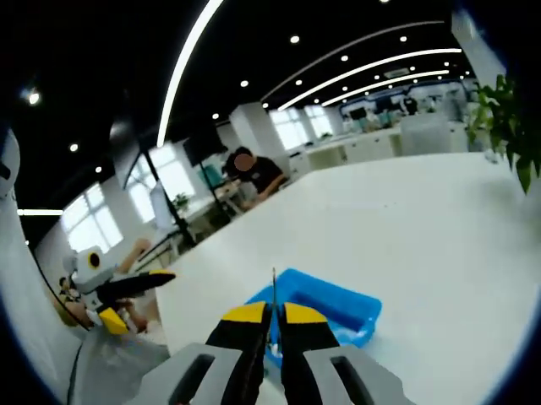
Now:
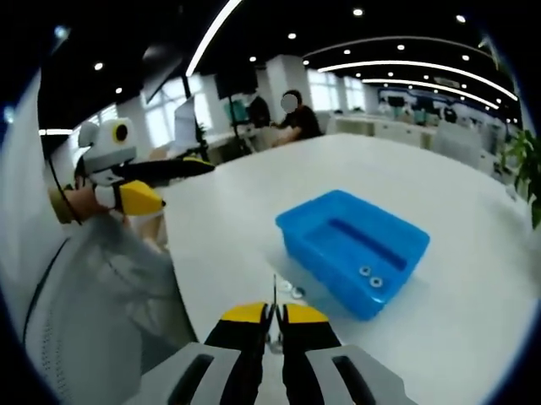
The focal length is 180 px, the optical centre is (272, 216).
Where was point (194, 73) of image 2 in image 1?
[166, 142]
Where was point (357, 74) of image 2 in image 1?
[316, 100]
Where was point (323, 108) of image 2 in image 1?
[294, 145]
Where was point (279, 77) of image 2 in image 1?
[244, 127]
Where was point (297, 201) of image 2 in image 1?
[265, 276]
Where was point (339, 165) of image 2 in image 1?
[306, 218]
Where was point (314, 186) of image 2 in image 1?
[281, 254]
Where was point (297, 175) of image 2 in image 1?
[266, 242]
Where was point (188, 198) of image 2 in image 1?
[176, 285]
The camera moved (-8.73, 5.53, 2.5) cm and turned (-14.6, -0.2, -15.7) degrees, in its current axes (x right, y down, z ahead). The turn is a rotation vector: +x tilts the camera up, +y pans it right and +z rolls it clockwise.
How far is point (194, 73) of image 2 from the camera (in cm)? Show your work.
Match in image 1: (166, 142)
Lens distortion: too large to triangulate
Depth by eye ≈ 269.8 cm
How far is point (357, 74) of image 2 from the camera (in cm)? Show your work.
Match in image 1: (316, 100)
Lens distortion: too large to triangulate
Depth by eye ≈ 396.6 cm
